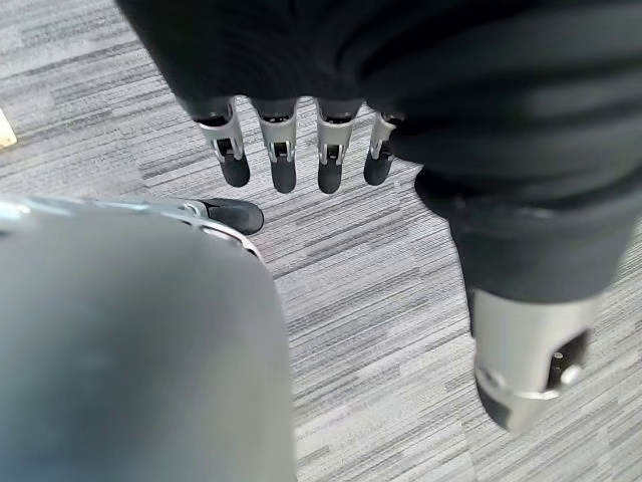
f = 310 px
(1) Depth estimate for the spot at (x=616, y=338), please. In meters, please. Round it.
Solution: About 0.84 meters.
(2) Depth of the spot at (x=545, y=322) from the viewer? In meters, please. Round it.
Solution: About 0.08 meters.
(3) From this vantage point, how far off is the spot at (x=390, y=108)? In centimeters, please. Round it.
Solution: About 7 centimeters.
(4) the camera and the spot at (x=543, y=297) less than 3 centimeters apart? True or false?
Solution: False.
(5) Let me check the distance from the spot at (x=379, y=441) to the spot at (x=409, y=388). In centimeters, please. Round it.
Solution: About 14 centimeters.
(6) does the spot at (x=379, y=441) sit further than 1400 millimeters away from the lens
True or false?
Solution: False.
